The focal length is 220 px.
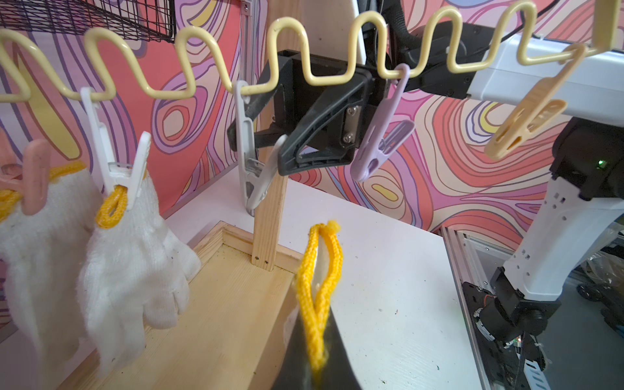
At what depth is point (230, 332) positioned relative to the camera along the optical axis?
0.357 meters

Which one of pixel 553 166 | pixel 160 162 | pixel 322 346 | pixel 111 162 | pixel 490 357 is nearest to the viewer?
pixel 322 346

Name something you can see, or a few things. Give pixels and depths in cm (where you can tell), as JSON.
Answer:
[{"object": "clips", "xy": [118, 169], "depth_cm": 14.5}, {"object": "hanger", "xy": [330, 81]}]

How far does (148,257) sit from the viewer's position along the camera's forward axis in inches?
7.91

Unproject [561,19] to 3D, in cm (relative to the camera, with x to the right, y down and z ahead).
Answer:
(49.1, -31.9, 43.0)

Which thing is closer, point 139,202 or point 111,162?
point 111,162

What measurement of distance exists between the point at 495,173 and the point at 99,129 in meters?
0.785

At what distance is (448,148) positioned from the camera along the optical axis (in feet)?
1.980

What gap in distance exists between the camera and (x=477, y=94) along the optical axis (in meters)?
0.229

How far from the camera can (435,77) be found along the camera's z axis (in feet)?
0.701

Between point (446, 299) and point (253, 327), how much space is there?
0.426m

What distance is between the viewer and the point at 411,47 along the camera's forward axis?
0.213 metres

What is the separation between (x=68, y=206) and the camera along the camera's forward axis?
0.530 ft

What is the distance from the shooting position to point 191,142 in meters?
0.565

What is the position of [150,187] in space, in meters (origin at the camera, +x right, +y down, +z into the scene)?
(-0.138, -0.003, 0.184)

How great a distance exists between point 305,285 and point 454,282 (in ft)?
1.997

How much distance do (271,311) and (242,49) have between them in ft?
2.099

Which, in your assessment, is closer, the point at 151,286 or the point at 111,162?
the point at 111,162
